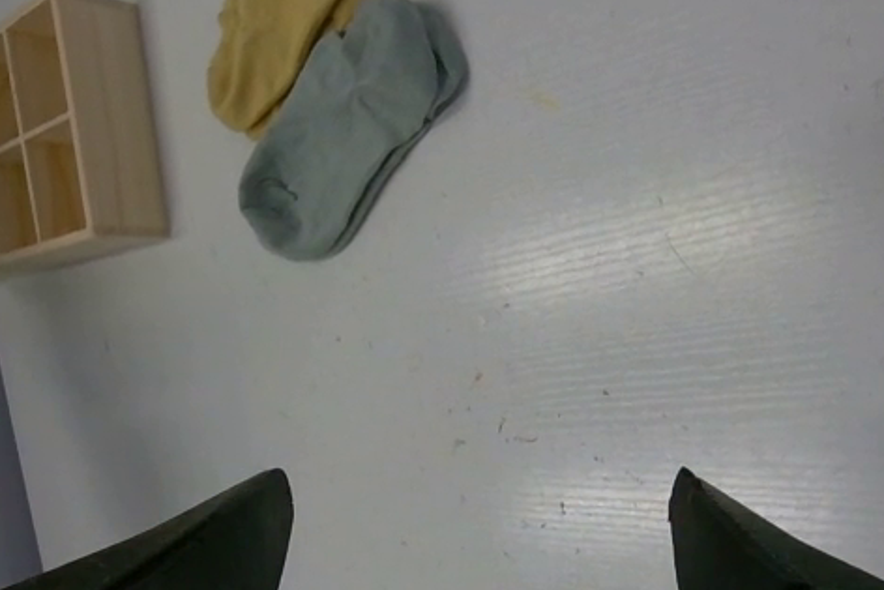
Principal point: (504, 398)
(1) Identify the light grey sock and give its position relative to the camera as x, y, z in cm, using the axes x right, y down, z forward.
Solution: -6.5, -15.6, 36.5
